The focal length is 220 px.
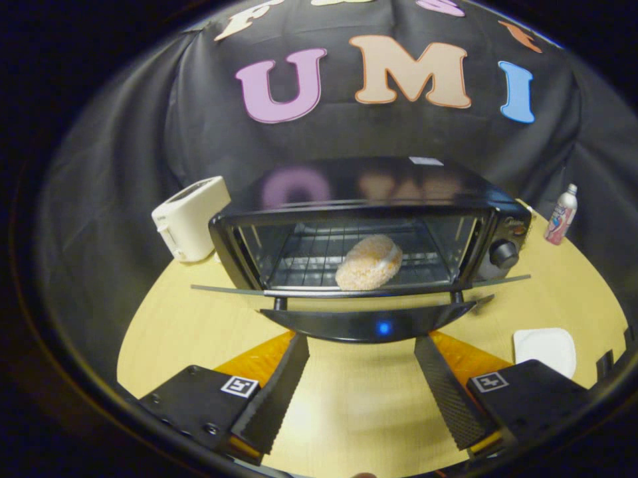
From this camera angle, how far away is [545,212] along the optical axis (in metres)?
0.53

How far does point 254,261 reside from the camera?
0.804ft

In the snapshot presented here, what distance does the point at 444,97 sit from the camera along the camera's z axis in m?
0.42

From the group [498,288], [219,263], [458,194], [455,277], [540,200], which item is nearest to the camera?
[458,194]

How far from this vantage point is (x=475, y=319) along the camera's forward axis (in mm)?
238

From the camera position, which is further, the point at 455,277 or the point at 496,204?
the point at 455,277

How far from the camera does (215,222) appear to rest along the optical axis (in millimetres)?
202

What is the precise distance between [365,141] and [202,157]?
1.972 ft

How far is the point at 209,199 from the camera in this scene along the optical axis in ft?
1.59

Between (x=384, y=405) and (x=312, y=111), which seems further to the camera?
(x=312, y=111)

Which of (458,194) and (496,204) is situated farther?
(458,194)

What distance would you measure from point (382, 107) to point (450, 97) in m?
0.21

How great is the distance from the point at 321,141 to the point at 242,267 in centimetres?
53.7

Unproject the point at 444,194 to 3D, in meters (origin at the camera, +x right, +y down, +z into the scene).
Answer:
(0.122, -0.053, 0.187)

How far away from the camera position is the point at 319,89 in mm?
493

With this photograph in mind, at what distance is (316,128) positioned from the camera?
1.913 ft

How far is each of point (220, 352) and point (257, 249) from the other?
0.650 ft

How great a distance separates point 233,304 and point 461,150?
2.500 feet

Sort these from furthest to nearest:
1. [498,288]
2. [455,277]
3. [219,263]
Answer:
1. [219,263]
2. [498,288]
3. [455,277]

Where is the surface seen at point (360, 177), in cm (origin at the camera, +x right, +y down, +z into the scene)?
(4.7, -8.5, 24.9)

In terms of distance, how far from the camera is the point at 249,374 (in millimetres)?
81

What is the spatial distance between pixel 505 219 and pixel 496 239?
0.094 feet

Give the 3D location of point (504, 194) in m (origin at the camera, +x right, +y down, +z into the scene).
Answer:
(0.209, -0.063, 0.179)
